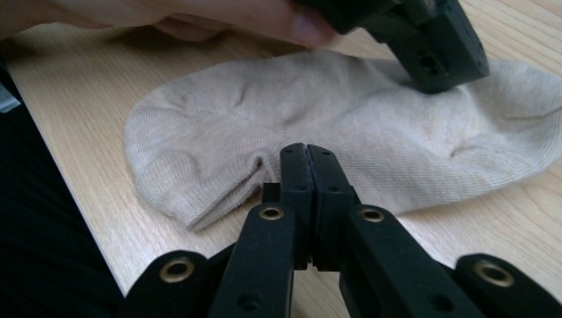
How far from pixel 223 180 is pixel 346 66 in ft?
0.240

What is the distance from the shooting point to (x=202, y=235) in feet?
0.354

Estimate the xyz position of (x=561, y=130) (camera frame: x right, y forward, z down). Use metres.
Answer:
(0.086, 0.088, -0.009)

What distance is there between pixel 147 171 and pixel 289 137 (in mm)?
57

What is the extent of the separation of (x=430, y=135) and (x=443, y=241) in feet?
0.125

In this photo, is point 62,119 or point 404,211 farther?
point 62,119

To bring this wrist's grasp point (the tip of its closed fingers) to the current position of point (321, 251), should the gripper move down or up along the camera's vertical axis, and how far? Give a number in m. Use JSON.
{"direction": "down", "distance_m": 0.017}

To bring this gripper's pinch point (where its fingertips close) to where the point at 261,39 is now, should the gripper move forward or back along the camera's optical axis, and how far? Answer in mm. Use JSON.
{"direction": "forward", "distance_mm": 46}

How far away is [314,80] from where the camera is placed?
130 millimetres

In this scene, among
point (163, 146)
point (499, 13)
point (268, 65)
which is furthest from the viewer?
point (499, 13)

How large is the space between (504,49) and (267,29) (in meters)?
0.130

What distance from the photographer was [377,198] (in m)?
0.095

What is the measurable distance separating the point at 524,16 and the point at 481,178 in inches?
5.30

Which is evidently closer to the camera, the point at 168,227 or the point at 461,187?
the point at 461,187

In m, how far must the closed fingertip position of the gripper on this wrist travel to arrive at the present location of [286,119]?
0.024

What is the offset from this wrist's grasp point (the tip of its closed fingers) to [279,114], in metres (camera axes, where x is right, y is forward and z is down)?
(-0.009, 0.008, -0.025)

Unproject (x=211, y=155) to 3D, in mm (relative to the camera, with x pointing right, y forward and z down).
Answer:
(-25, 105, -1)

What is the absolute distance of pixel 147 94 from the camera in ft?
0.448

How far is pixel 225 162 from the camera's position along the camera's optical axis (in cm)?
10.3

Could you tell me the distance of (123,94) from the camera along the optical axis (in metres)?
0.144

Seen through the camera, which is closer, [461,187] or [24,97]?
[461,187]

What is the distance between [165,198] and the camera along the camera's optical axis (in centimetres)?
10.8

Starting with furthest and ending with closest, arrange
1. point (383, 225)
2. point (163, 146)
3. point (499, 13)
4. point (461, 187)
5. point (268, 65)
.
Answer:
point (499, 13) → point (268, 65) → point (163, 146) → point (461, 187) → point (383, 225)

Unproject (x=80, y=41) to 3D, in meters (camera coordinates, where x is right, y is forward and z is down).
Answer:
(-0.116, 0.165, -0.068)

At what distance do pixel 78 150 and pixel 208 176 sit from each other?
7.4 cm

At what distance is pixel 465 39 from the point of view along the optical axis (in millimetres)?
103

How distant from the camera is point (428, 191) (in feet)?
0.298
